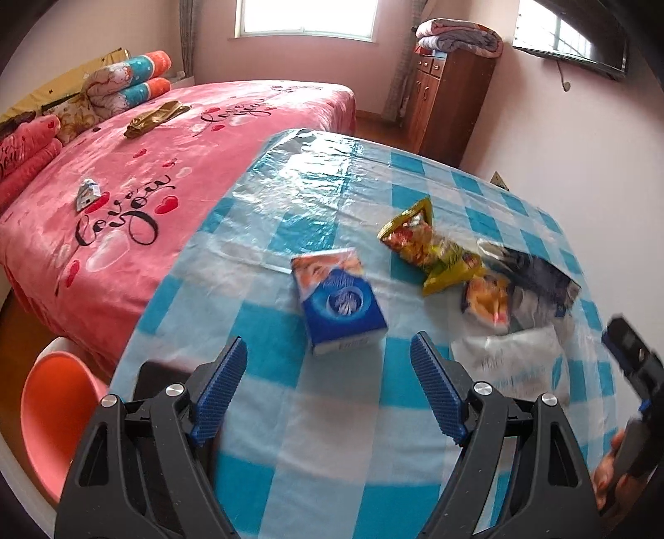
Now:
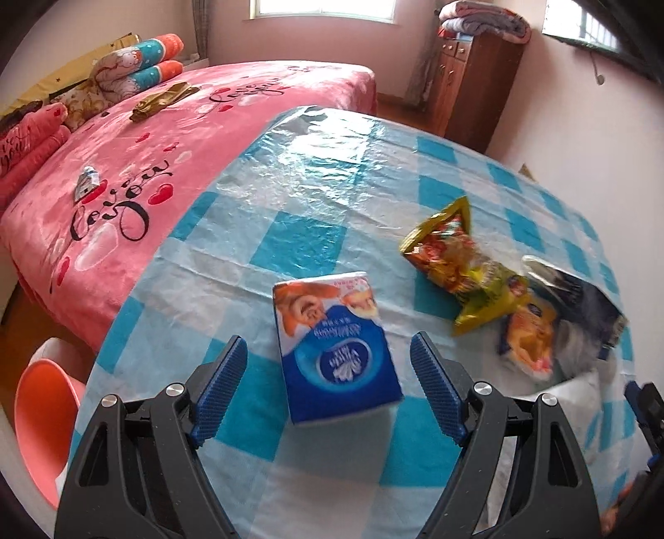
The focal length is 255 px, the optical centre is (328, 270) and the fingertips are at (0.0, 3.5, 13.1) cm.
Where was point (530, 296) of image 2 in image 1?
[486, 269]
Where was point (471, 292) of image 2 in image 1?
[433, 263]
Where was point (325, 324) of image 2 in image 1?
[330, 279]
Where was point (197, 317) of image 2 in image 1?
[229, 287]
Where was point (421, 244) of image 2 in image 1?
[394, 233]
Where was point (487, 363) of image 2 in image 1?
[453, 318]
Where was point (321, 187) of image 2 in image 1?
[315, 195]
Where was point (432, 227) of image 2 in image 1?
[402, 221]
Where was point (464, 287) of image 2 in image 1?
[427, 259]
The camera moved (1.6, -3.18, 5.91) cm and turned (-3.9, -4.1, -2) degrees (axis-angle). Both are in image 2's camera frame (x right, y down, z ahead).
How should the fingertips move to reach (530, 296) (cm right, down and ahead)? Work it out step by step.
In image 1: (486, 269)
Lens distortion: too large to triangulate
Estimated depth ≈ 16.3 cm
Right of the camera ≈ 17.0 cm
Down from the camera ≈ 2.1 cm
Offset = (right, down, depth) − fingertips = (17.0, 2.1, 16.3) − (0.0, 3.5, 13.1) = (17.0, -1.4, 3.2) cm
If I closed now, would that point be between the fingertips? no
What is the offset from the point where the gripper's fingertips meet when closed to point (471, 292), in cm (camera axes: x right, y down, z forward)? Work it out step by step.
In image 1: (433, 263)
Lens distortion: too large to triangulate
Estimated depth ≈ 14.8 cm
Right of the camera ≈ 9.4 cm
Down from the camera ≈ 1.5 cm
Offset = (right, down, depth) − fingertips = (9.4, 1.5, 14.8) − (0.0, 3.5, 13.1) = (9.4, -2.0, 1.7) cm
If I closed now, would that point be between the fingertips? no
